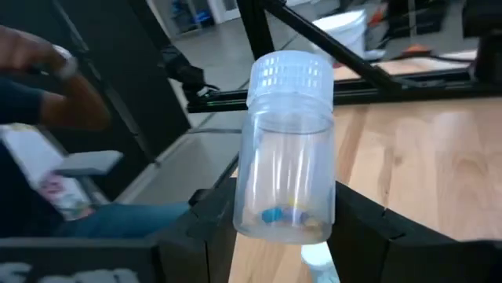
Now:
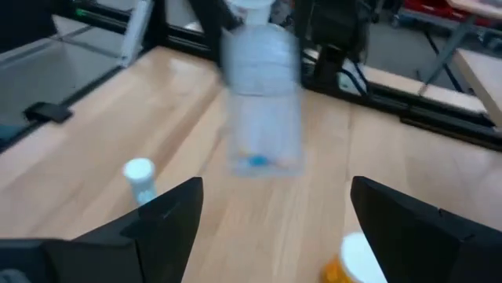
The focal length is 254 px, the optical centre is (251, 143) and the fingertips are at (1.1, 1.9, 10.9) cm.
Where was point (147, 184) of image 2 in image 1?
[328, 269]
